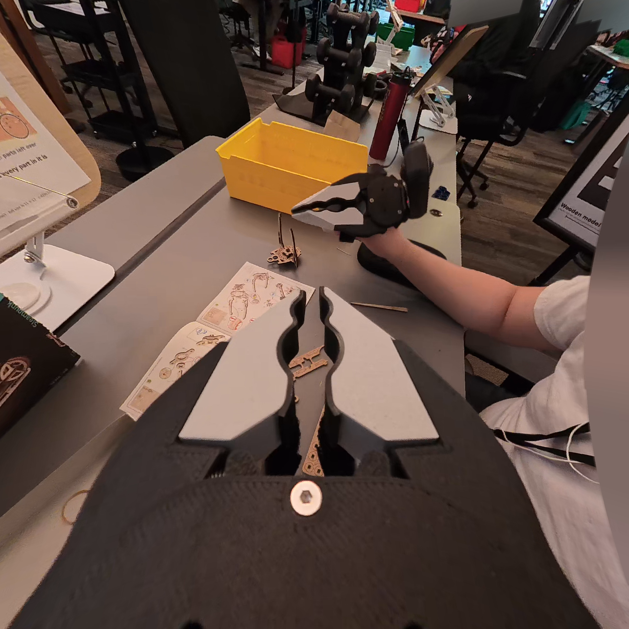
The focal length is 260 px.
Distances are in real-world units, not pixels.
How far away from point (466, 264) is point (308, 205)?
166.3cm

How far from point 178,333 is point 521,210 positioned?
2773 mm

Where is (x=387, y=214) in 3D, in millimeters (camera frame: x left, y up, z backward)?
(-102, 140, -369)

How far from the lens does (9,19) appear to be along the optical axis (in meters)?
1.647

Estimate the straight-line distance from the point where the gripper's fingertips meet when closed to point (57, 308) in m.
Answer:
0.447

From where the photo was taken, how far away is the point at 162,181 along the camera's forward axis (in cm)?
62.0

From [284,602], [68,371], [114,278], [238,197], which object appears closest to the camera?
[284,602]

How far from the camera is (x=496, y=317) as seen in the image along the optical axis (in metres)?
0.439

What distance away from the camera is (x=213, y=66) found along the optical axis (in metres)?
0.922

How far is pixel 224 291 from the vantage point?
45.1 cm

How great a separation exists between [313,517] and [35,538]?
0.376m

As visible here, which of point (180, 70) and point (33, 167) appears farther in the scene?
point (180, 70)

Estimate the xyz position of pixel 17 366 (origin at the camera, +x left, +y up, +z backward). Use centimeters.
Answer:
(31.5, -5.5, -28.0)

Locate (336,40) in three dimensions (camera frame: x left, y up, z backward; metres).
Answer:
(-0.076, 0.952, -0.916)

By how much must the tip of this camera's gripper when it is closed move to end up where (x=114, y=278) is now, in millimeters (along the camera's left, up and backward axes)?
(335, 46, -289)

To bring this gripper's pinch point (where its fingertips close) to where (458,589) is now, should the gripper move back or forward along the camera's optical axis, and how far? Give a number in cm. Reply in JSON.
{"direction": "back", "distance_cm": 11.3}

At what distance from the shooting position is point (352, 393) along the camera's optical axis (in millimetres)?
76

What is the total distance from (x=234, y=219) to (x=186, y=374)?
0.554 m

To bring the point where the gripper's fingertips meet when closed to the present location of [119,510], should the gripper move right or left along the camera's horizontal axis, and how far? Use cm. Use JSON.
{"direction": "left", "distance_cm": 3.8}

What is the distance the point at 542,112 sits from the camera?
3300mm

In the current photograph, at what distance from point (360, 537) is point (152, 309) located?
0.454 m

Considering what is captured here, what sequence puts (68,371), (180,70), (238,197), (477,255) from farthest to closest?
(477,255) → (180,70) → (238,197) → (68,371)

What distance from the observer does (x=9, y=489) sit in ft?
0.883

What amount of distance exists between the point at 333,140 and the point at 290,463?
2.234 ft

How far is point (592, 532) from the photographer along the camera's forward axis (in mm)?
267

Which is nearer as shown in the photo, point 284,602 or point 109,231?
point 284,602

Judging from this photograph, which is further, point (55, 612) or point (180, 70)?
point (180, 70)
